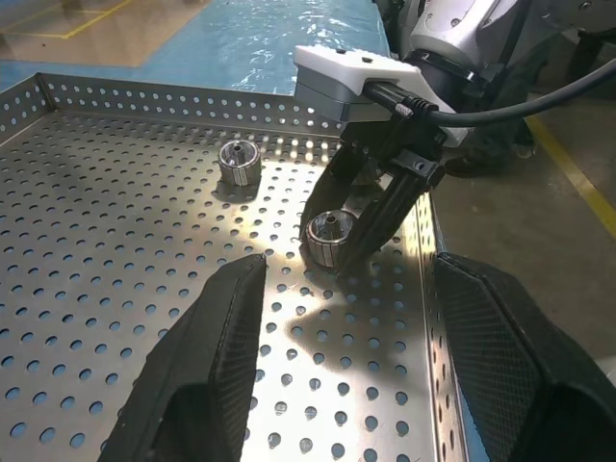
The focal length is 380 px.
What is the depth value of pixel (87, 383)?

19.2 centimeters

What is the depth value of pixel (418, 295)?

23.3 centimeters

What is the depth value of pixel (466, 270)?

8.7 centimeters

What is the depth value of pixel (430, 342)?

20.9 centimeters

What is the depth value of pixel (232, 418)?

7.0 centimeters

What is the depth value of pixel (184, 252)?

26.0 centimeters

